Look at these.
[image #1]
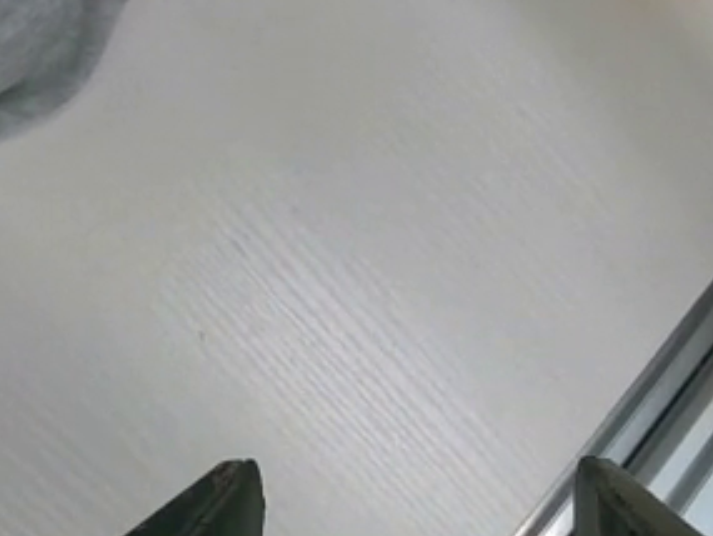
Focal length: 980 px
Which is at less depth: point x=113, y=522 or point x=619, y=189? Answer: point x=113, y=522
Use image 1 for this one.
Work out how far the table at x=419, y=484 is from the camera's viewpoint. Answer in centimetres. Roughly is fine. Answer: 33
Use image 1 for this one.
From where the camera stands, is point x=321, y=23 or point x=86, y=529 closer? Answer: point x=86, y=529
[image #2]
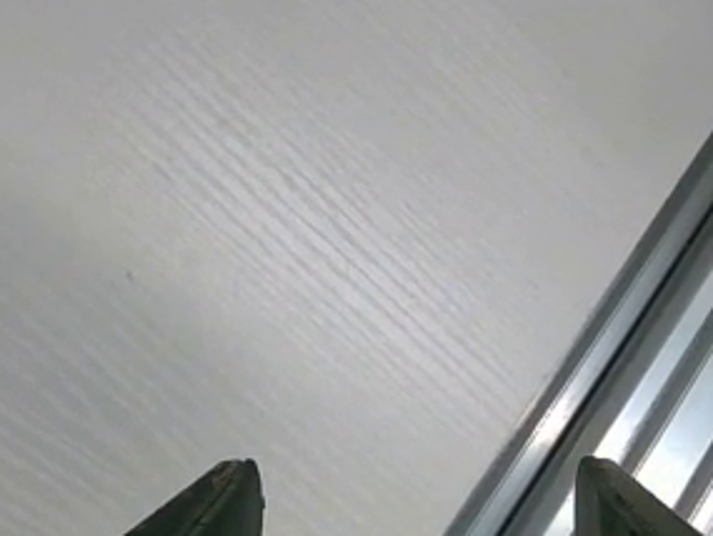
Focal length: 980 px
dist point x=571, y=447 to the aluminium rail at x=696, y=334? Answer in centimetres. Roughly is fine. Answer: 7
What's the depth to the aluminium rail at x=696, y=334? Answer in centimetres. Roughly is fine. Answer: 36
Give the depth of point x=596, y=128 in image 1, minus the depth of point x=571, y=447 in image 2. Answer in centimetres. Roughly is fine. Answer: 6
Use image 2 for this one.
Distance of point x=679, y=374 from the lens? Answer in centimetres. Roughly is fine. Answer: 35
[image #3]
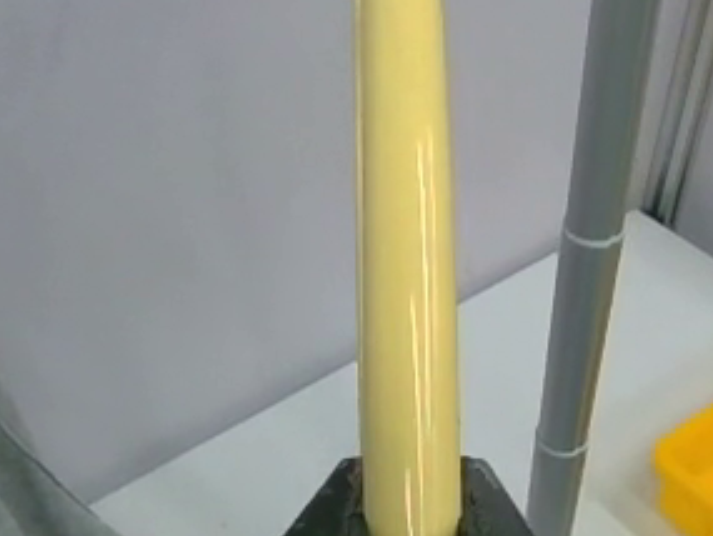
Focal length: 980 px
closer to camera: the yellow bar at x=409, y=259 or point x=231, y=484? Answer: yellow bar at x=409, y=259
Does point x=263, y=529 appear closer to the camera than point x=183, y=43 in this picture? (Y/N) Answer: N
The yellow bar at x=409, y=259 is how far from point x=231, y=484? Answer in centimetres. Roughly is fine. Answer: 63
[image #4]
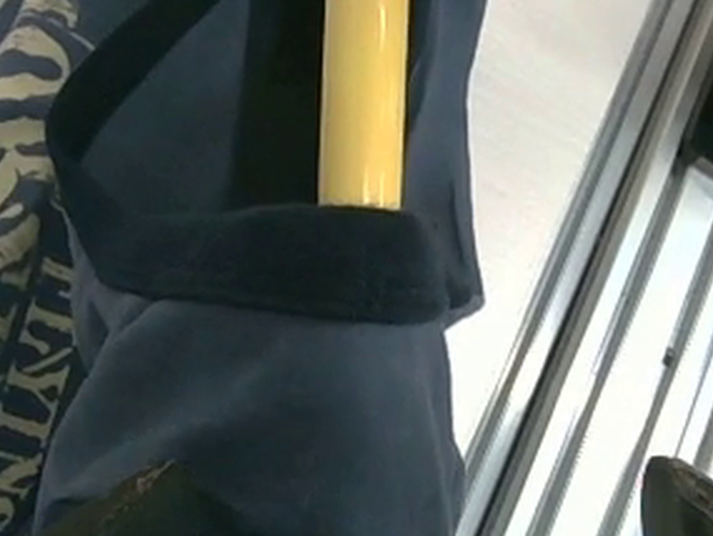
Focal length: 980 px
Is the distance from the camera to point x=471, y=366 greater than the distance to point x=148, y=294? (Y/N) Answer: Y
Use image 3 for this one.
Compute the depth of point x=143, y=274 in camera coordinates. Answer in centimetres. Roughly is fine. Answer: 64
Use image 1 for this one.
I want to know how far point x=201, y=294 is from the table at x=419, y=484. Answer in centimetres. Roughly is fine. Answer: 10
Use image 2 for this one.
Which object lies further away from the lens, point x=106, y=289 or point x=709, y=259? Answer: point x=709, y=259
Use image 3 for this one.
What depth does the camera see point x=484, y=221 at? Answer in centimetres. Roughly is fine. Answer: 84
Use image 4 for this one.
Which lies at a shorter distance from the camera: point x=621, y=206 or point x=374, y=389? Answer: point x=374, y=389
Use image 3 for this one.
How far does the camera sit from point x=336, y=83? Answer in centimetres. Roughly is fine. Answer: 66
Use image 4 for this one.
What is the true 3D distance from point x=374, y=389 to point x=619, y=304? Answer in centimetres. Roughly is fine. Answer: 32
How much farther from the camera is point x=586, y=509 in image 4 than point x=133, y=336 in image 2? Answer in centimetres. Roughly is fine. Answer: 13
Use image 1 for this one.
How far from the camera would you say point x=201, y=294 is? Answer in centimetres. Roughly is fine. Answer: 32
